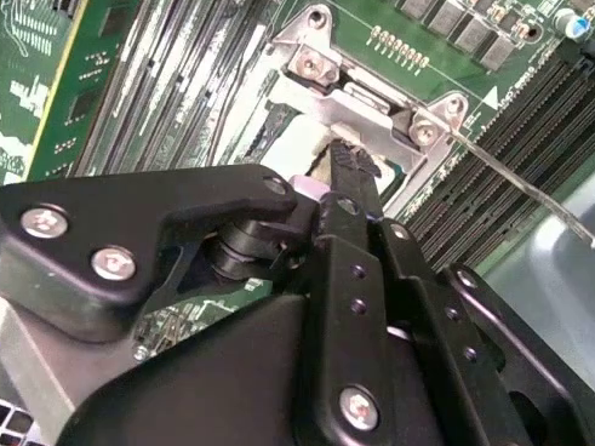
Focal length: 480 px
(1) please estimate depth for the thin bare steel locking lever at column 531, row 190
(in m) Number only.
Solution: 0.179
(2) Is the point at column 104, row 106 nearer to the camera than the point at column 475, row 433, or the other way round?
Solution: point at column 475, row 433
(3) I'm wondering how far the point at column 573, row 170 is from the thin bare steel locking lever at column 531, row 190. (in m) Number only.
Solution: 0.017
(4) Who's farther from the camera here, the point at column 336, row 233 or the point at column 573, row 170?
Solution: point at column 573, row 170
